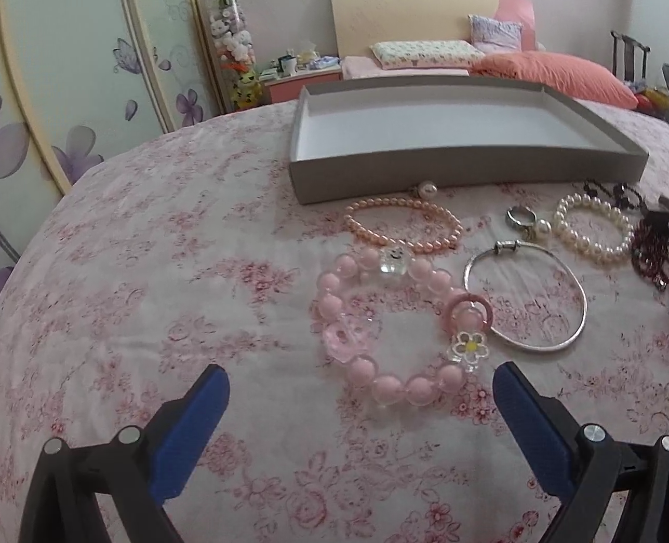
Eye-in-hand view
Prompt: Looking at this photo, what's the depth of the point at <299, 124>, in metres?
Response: 0.271m

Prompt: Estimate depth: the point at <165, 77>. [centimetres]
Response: 124.7cm

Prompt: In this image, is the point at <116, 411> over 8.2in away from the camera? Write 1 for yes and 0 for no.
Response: 0

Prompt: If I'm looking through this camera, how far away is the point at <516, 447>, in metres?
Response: 0.098m

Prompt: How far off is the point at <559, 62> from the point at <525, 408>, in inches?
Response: 60.2in

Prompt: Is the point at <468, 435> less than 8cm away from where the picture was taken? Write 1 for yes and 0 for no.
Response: 0

